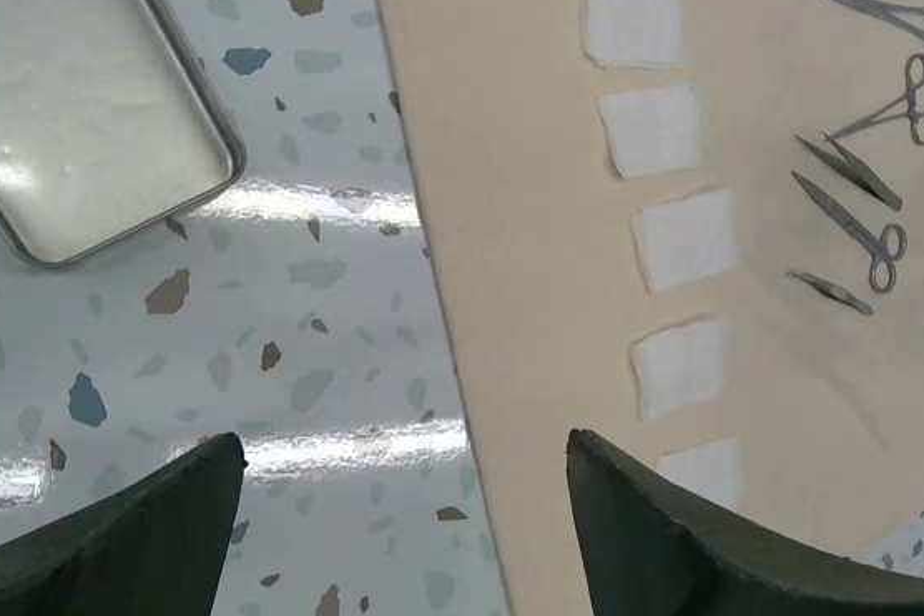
Question: If the gripper visits the tweezers at (x=850, y=168) and then comes home, is the homeward part of the trip rightward as seen from the wrist camera?
Answer: No.

Question: Which image half, right or left, should the arm drop a lid in so it is on the other side from the part of the tan cloth at (x=838, y=404)?
Answer: Left.

Question: Which way, left or right, is the wrong direction to pan the camera to centre the tweezers at (x=850, y=168)?
Answer: Left.

